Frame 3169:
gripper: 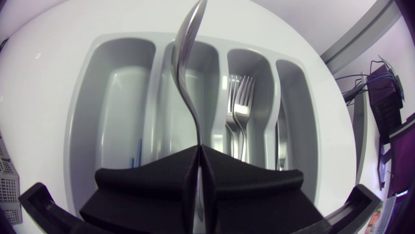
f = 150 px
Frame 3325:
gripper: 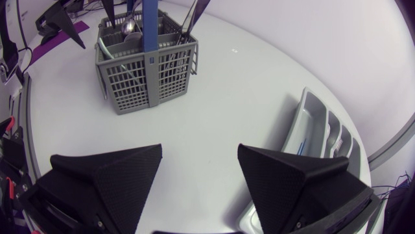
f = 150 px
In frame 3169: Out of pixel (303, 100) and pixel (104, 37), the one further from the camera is pixel (303, 100).
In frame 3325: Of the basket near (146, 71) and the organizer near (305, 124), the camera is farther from the organizer.
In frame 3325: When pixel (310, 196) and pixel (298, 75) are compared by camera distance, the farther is pixel (298, 75).
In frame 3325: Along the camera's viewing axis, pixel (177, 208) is 6.6 in out.
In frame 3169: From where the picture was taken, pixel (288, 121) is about 7.5 in away.
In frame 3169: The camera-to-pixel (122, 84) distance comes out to 6.8 in.
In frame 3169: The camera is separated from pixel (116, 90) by 6.6 in.
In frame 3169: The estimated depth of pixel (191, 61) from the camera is 6.8 in.
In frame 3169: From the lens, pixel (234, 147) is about 6.5 in away.
